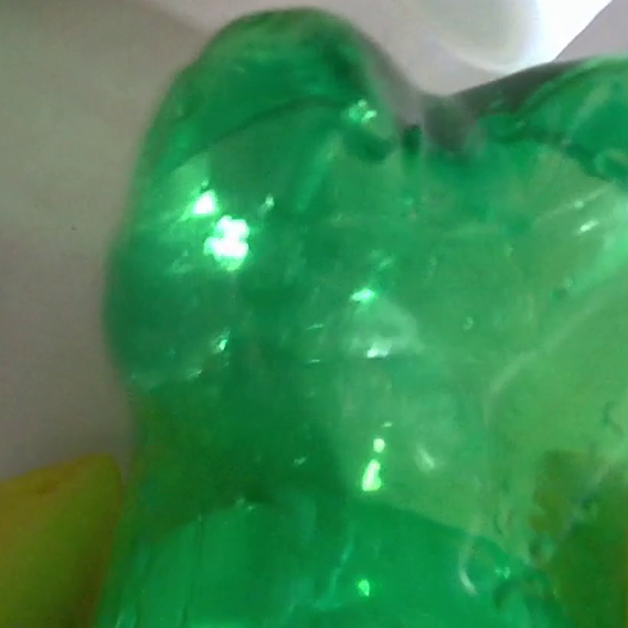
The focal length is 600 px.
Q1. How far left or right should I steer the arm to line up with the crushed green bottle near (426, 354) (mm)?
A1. Right by 11 millimeters

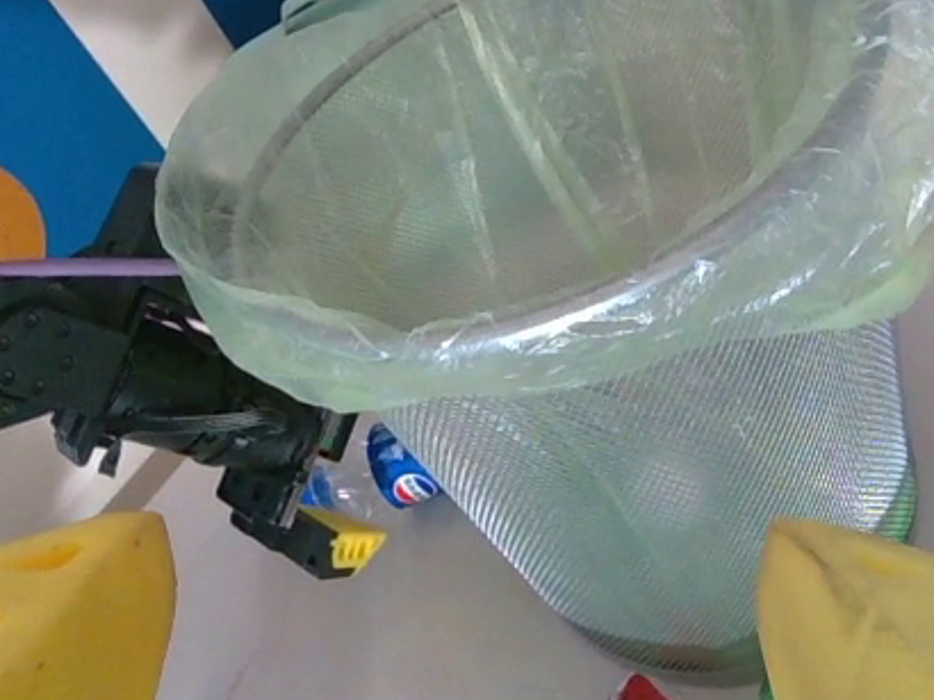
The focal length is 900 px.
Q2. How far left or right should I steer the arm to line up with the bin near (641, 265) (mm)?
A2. Right by 48 millimeters

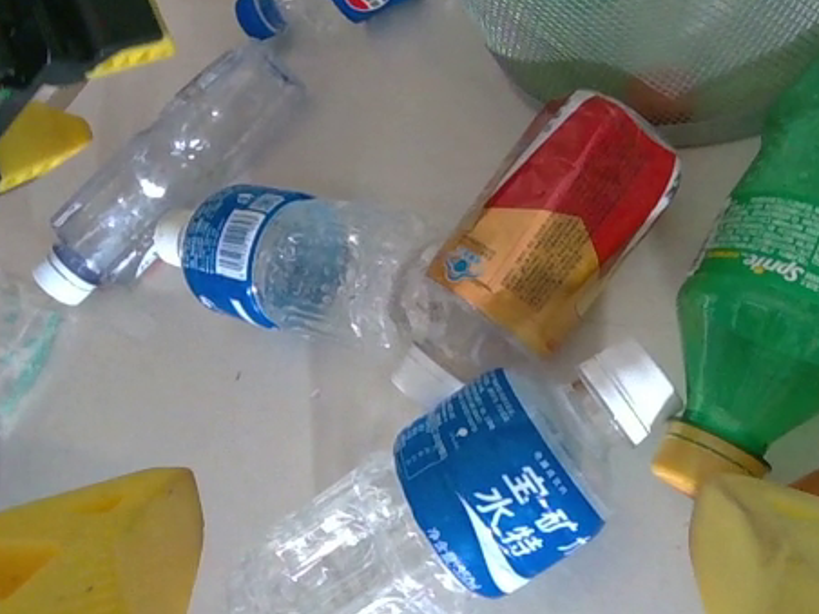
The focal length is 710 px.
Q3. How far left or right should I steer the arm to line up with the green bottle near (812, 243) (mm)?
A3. Right by 107 millimeters

